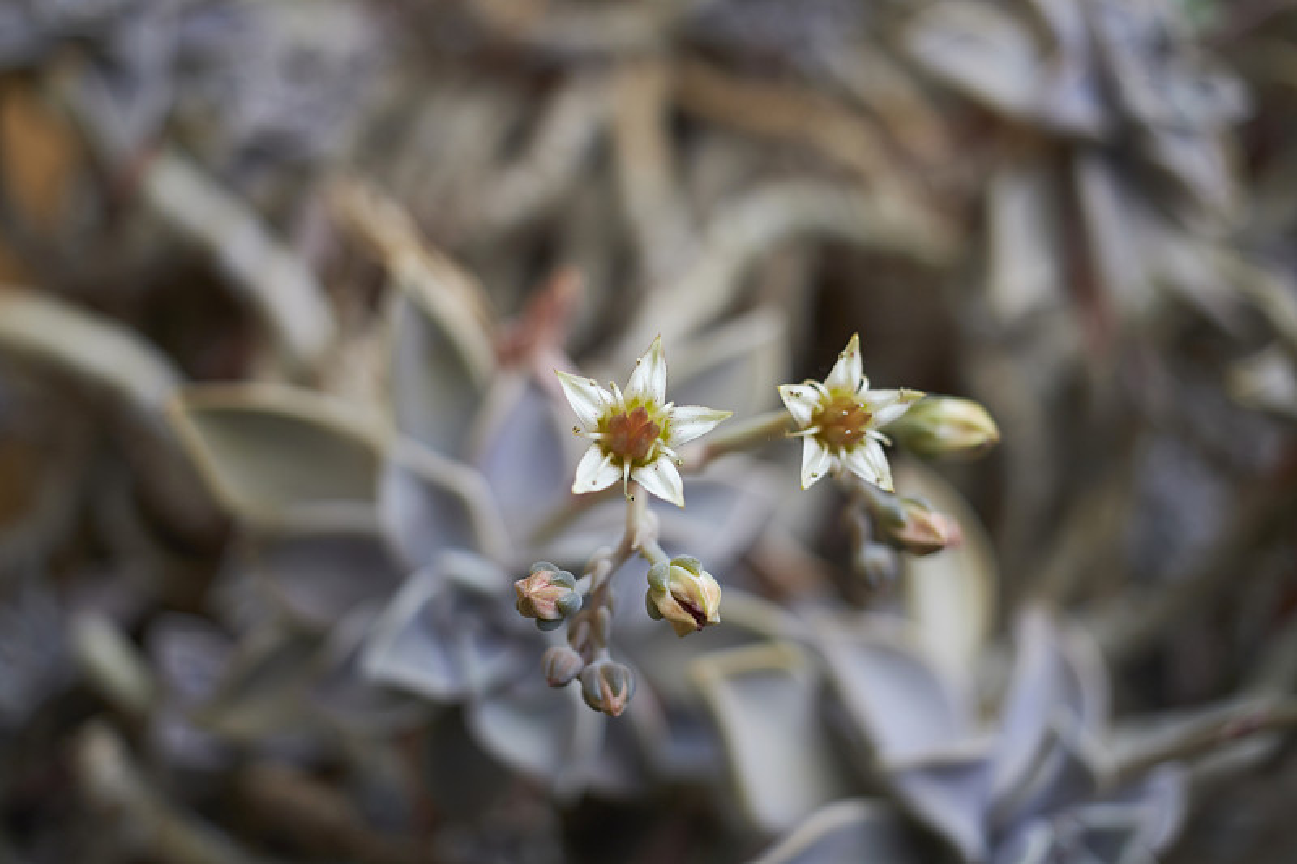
Q1. Out of the pointed succulent leaf seen at (276, 448) and the flower bud seen at (945, 428), which one is the farther away? Reply in plain English.
A1. Looking at the pointed succulent leaf seen at (276, 448) and the flower bud seen at (945, 428), the one further back is the pointed succulent leaf.

Q2. Out of the rosette of leaves seen at (446, 532) and the flower cluster, which one is the farther away? Reply in plain English.
A2. Looking at the rosette of leaves seen at (446, 532) and the flower cluster, the one further back is the rosette of leaves.

Q3. Out of the white star-shaped flower seen at (634, 430) and the surface at (1249, 560), which one is the farther away? Reply in plain English.
A3. Looking at the white star-shaped flower seen at (634, 430) and the surface at (1249, 560), the one further back is the surface at (1249, 560).

Q4. Out of the surface at (1151, 26) and the surface at (655, 438), which one is the farther away? Reply in plain English.
A4. Looking at the surface at (1151, 26) and the surface at (655, 438), the one further back is the surface at (1151, 26).

Q5. How far is the surface at (172, 224) from where the picture was taken? Reply in plain English.
A5. Along the camera's viewing axis, the surface at (172, 224) is 28.1 cm out.

